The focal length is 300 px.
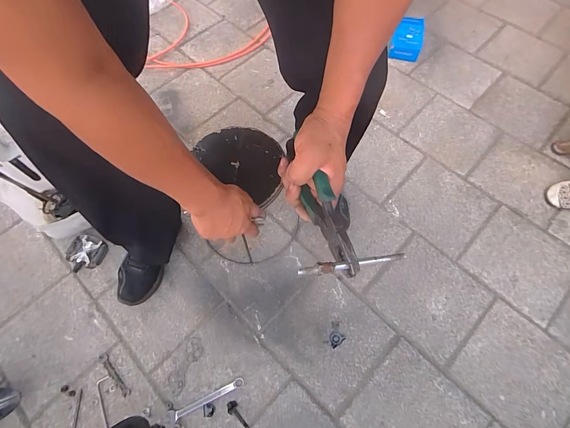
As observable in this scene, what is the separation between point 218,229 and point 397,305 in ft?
1.716

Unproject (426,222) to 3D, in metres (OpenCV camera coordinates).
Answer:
(0.409, 0.024, 0.854)

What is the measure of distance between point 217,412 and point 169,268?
14.69 inches

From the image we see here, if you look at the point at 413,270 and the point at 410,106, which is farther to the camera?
the point at 410,106

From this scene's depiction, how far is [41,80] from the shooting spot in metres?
0.232

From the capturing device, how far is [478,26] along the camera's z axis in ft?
3.843

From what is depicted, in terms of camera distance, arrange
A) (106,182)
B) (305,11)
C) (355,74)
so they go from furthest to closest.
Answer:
(106,182) → (305,11) → (355,74)

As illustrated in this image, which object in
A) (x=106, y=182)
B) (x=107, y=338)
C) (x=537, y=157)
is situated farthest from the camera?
(x=537, y=157)

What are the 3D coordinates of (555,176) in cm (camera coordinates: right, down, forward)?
(80.9, -11.3, 88.5)

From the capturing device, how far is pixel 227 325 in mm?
759

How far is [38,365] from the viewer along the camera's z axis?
718 mm

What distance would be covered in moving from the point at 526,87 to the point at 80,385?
1.624m

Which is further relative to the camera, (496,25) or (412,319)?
(496,25)

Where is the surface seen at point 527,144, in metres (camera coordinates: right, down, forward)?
(0.780, -0.222, 0.952)

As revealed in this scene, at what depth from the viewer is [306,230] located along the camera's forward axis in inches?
33.59

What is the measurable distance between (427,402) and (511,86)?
3.488 feet

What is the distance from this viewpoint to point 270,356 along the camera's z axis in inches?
28.44

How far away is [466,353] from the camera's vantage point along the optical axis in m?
0.707

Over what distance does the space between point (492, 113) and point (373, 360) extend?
2.952 feet

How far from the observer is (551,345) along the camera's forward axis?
0.705 meters

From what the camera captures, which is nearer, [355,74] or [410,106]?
[355,74]

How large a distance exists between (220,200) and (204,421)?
1.779ft

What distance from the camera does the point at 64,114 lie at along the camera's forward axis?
26.2 centimetres
